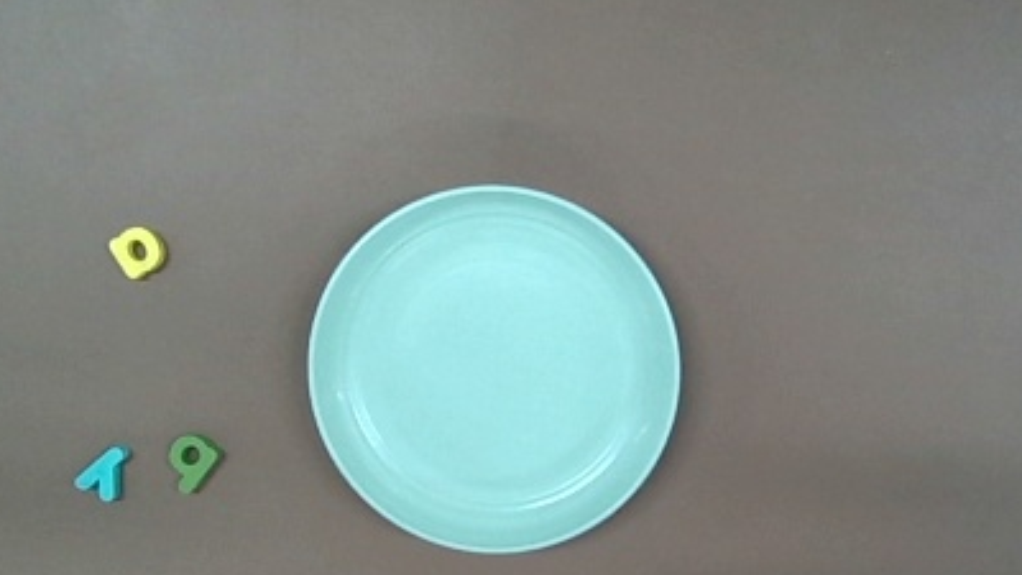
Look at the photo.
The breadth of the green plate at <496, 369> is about 0.199 m.
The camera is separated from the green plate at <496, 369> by 0.550 m.
